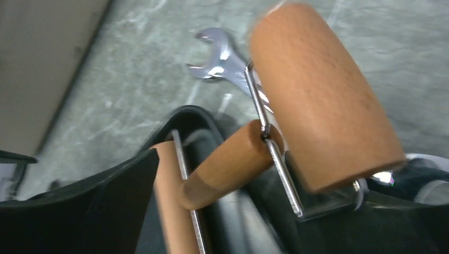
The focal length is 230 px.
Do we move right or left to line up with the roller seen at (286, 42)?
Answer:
right
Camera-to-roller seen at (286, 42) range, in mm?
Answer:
80 mm
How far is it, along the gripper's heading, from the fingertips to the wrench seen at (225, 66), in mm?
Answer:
80 mm
